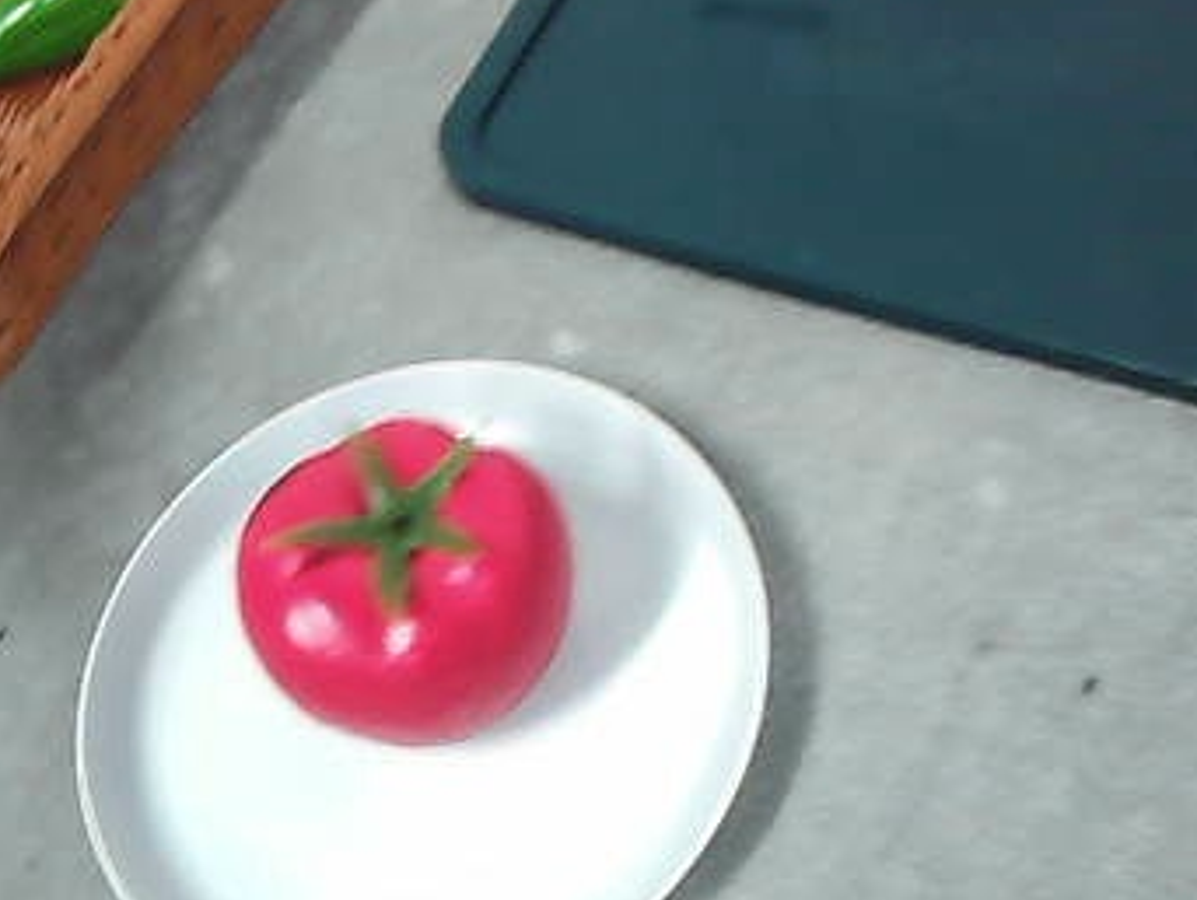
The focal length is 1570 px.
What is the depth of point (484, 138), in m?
0.485
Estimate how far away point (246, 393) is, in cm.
48.1
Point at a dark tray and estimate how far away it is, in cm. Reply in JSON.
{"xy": [1132, 113], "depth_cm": 41.3}
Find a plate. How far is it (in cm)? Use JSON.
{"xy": [348, 884], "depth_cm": 39.9}
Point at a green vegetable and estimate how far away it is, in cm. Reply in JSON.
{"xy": [43, 26], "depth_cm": 52.8}
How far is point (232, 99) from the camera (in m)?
0.533
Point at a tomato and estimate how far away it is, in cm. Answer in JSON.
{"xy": [400, 569], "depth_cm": 35.9}
